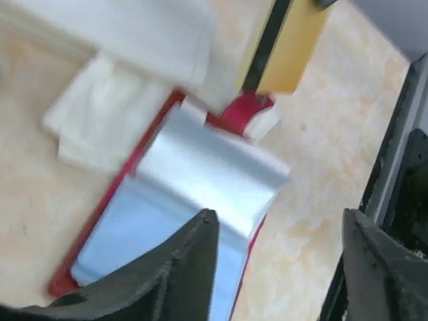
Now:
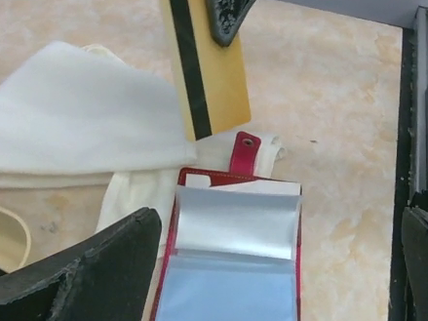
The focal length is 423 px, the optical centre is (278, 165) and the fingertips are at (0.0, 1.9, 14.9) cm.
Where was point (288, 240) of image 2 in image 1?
[254, 217]
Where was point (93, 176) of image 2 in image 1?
[70, 41]
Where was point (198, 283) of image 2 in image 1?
[145, 220]
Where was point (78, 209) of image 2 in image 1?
[35, 70]
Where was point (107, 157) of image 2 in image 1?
[101, 31]
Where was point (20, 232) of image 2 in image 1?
out of view
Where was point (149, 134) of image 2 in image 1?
[156, 35]
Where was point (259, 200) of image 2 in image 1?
[248, 164]
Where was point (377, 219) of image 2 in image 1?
[334, 233]
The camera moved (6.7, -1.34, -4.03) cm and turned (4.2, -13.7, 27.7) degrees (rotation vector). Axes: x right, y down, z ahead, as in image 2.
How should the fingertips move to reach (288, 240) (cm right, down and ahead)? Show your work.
Match in image 1: (254, 217)
Lens distortion: small
With the camera's turn undone = (254, 217) rotated by (-4.2, 13.7, -27.7) degrees = (388, 230)
Parallax in x = 388 − 288 = 100 px
Pixels from centre = 388 − 278 = 110 px
Depth = (focal length × move right − pixels from centre × move ahead) / parallax = (423 × 6.7 − 110 × (-4.03)) / 100 = (2834.1 − (-443.3)) / 100 = 3277.4 / 100 = 32.8 cm
Right of the camera = (x − centre x) × depth / focal length = (288 − 278) × 32.8 / 423 = 0.8 cm
Down from the camera = (y − centre y) × depth / focal length = (240 − 165) × 32.8 / 423 = 5.8 cm
From the fingertips = (right, down, depth) − fingertips = (0.8, 5.8, 32.8) − (0.0, 1.9, 14.9) = (0.8, 3.9, 17.9) cm
Is that point where the fingertips would close? no
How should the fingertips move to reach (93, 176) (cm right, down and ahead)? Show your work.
Match in image 1: (70, 41)
Lens distortion: small
With the camera's turn undone = (70, 41) rotated by (-4.2, 13.7, -27.7) degrees = (160, 159)
Parallax in x = 160 − 93 = 67 px
Pixels from centre = 160 − 278 = -118 px
Depth = (focal length × move right − pixels from centre × move ahead) / parallax = (423 × 6.7 − (-118) × (-4.03)) / 67 = (2834.1 − 475.54) / 67 = 2358.56 / 67 = 35.2 cm
Right of the camera = (x − centre x) × depth / focal length = (93 − 278) × 35.2 / 423 = -15.4 cm
Down from the camera = (y − centre y) × depth / focal length = (176 − 165) × 35.2 / 423 = 0.9 cm
From the fingertips = (right, down, depth) − fingertips = (-15.4, 0.9, 35.2) − (0.0, 1.9, 14.9) = (-15.4, -1.0, 20.3) cm
Is that point where the fingertips would close? no
